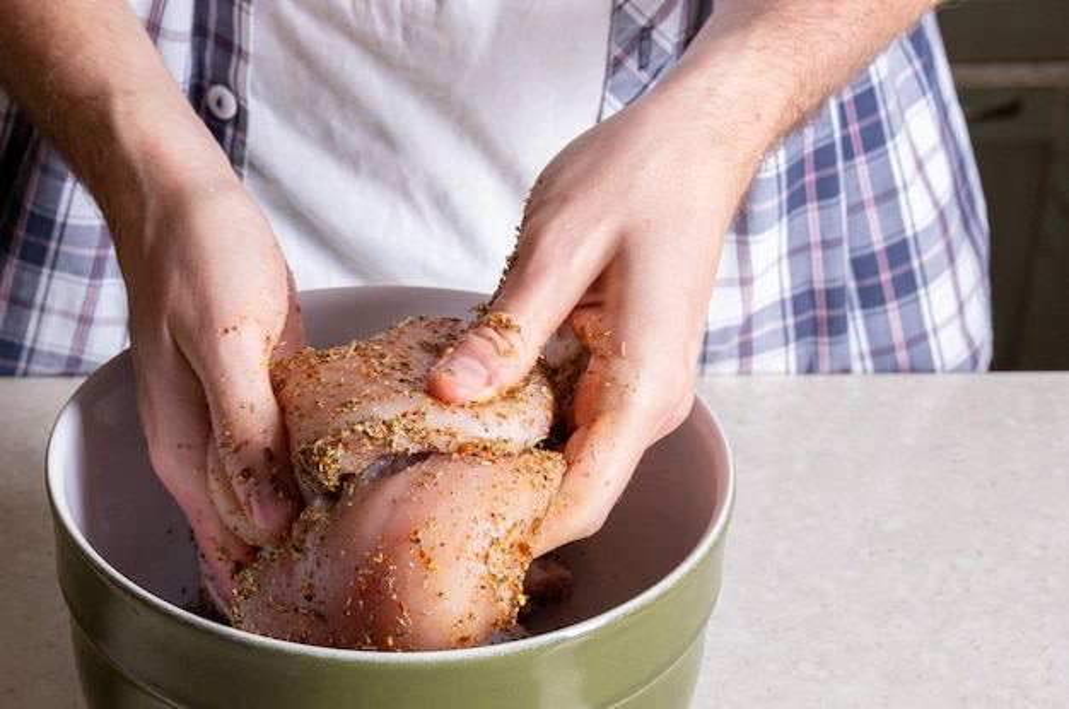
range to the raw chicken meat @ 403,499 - 75 cm
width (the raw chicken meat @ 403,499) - 12 cm
